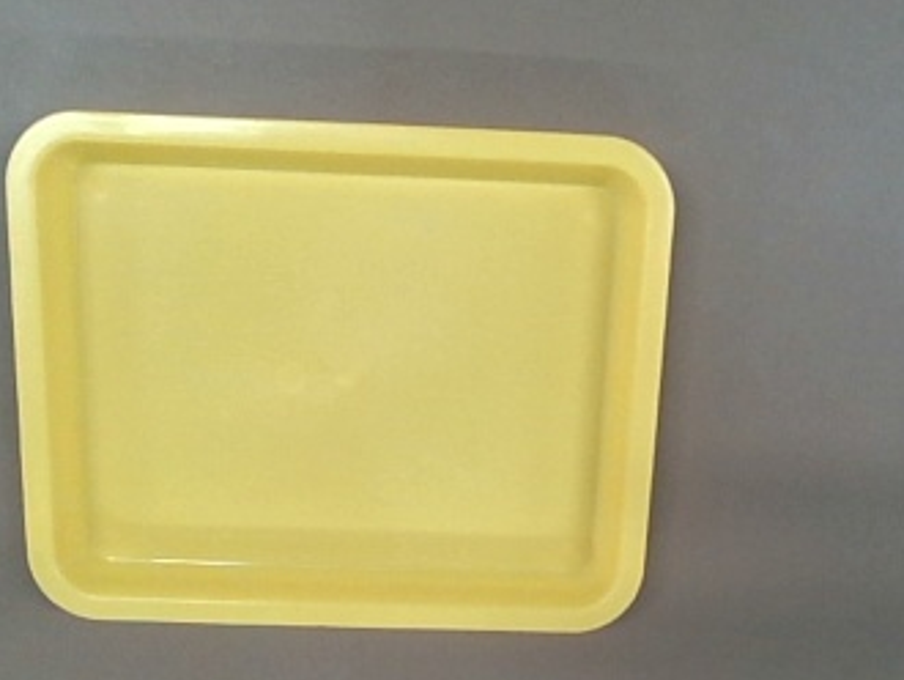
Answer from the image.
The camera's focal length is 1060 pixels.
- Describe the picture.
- An empty yellow rectangular tray with rounded corners sits on a plain grey surface.
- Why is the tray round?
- It isn't; it's rectangular.
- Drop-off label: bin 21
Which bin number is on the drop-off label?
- The drop-off label says bin 21.
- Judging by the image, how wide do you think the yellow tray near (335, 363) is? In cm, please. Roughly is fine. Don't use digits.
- thirty-three centimetres
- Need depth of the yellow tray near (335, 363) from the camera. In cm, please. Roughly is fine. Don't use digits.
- fifty-seven centimetres
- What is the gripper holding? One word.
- Nothing
